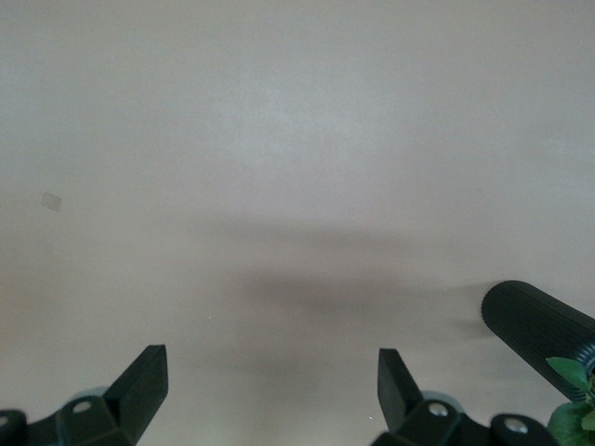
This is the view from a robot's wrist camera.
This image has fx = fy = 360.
**gripper pushed 0.1 meters where it points... still short of the green leaf @ (571, 369)? Reply YES or NO.**
YES

**Looking through the wrist camera, do I go up or down to face the green leaf @ (571, 369) head-on?**
down

**Which direction and how far sideways to align the fingertips with the green leaf @ (571, 369), in m?**
right by 0.292

